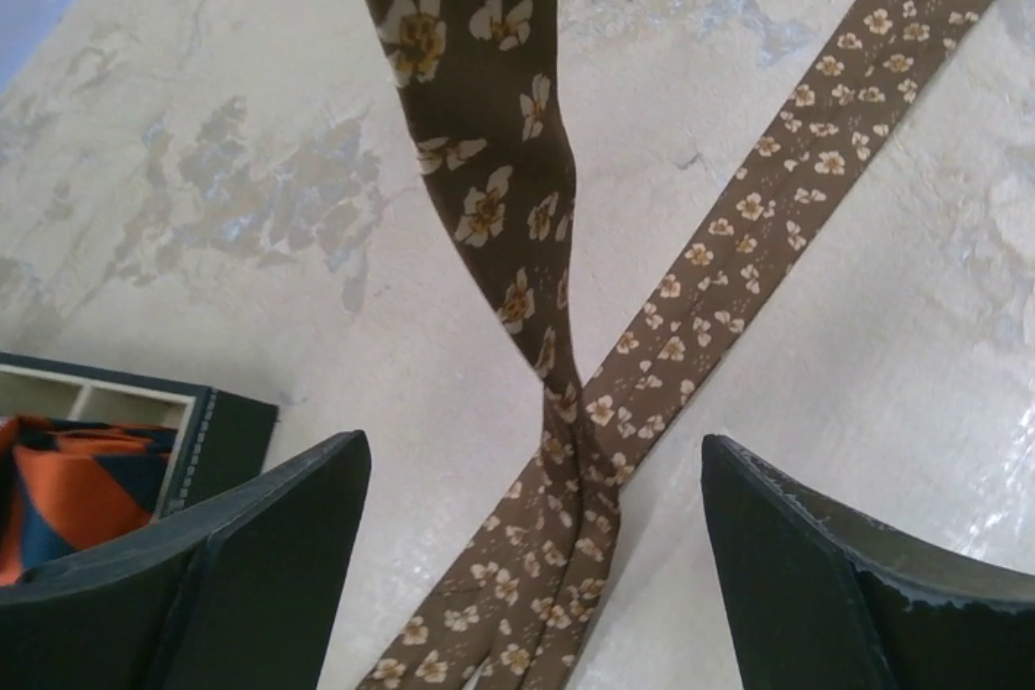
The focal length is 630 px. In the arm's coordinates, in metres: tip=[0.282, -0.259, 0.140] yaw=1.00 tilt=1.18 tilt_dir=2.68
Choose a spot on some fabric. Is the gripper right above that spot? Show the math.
Fabric: pixel (53, 488)
Going straight down, the gripper lands at: (618, 492)
Offset right in the image ≈ -0.195 m
Offset up in the image ≈ -0.004 m
Image right, in the arm's axes = (cos(yaw), sin(yaw)) = (cos(1.00), sin(1.00)) = (0.540, 0.841)
Image up, in the arm's axes = (-sin(yaw), cos(yaw)) = (-0.841, 0.540)
Move = offset right · image right + offset up · image up = -0.195 · (0.540, 0.841) + (-0.004) · (-0.841, 0.540) = (-0.102, -0.166) m
Target = tip + move = (0.282, -0.259) + (-0.102, -0.166) = (0.180, -0.425) m
Distance to move = √((-0.102)² + (-0.166)²) = 0.195 m
Lined up (within 0.02 m)? 0.195 ≥ 0.02, so no
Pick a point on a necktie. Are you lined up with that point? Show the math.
Necktie: pixel (497, 624)
Going straight down, the gripper lands at: (618, 492)
Offset right in the image ≈ -0.051 m
Offset up in the image ≈ -0.053 m
Image right, in the arm's axes = (cos(yaw), sin(yaw)) = (cos(1.00), sin(1.00)) = (0.540, 0.841)
Image up, in the arm's axes = (-sin(yaw), cos(yaw)) = (-0.841, 0.540)
Move = offset right · image right + offset up · image up = -0.051 · (0.540, 0.841) + (-0.053) · (-0.841, 0.540) = (0.017, -0.072) m
Target = tip + move = (0.282, -0.259) + (0.017, -0.072) = (0.299, -0.331) m
Distance to move = √(0.017² + (-0.072)²) = 0.074 m
Lined up (within 0.02 m)? 0.074 ≥ 0.02, so no
